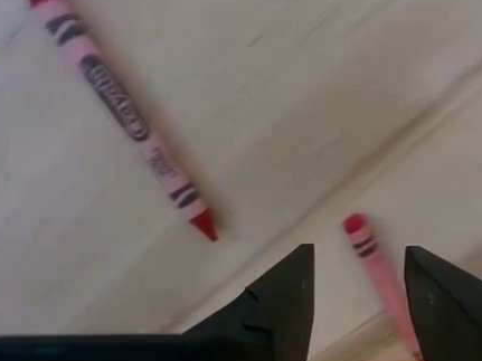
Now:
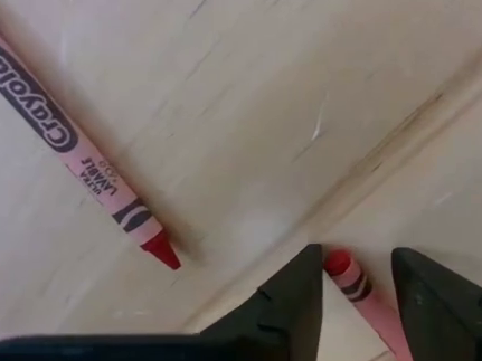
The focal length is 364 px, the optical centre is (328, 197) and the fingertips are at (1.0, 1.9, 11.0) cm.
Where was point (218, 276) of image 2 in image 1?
[247, 249]
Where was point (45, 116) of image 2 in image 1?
[129, 113]
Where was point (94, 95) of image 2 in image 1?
[164, 97]
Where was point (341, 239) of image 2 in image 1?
[356, 209]
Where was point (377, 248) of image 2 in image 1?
[385, 216]
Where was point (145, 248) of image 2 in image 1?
[192, 223]
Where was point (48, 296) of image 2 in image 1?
[100, 263]
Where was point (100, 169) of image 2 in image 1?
[165, 156]
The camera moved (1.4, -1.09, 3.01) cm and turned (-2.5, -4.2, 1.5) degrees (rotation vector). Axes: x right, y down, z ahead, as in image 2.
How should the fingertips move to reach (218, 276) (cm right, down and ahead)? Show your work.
In image 1: (247, 249)
Lens distortion: small
With the camera's turn undone = (247, 249) rotated by (2.5, 4.2, -1.5) degrees = (276, 234)
Disparity in x = 276 - 218 = 58 px
Pixels from centre = 276 - 328 = -52 px
Depth = (focal length * move right - pixels from centre * move ahead) / disparity = (364 * 1.4 - (-52) * 3.01) / 58 = (509.6 - (-156.52)) / 58 = 666.12 / 58 = 11.5 cm
Right of the camera = (x - centre x) * depth / focal length = (218 - 328) * 11.5 / 364 = -3.5 cm
Down from the camera = (y - centre y) * depth / focal length = (276 - 197) * 11.5 / 364 = 2.5 cm
Offset = (right, down, depth) - fingertips = (-3.5, 2.5, 11.5) - (1.0, 1.9, 11.0) = (-4.5, 0.6, 0.5) cm
Would the fingertips close on that exact spot? maybe
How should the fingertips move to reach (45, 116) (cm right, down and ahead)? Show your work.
In image 1: (129, 113)
Lens distortion: small
With the camera's turn undone = (129, 113) rotated by (2.5, 4.2, -1.5) degrees = (158, 104)
Disparity in x = 158 - 45 = 113 px
Pixels from centre = 158 - 328 = -170 px
Depth = (focal length * move right - pixels from centre * move ahead) / disparity = (364 * 1.4 - (-170) * 3.01) / 113 = (509.6 - (-511.7)) / 113 = 1021.3 / 113 = 9.0 cm
Right of the camera = (x - centre x) * depth / focal length = (45 - 328) * 9.0 / 364 = -7.0 cm
Down from the camera = (y - centre y) * depth / focal length = (116 - 197) * 9.0 / 364 = -2.0 cm
Offset = (right, down, depth) - fingertips = (-7.0, -2.0, 9.0) - (1.0, 1.9, 11.0) = (-8.0, -3.9, -2.0) cm
Would the fingertips close on that exact spot? no
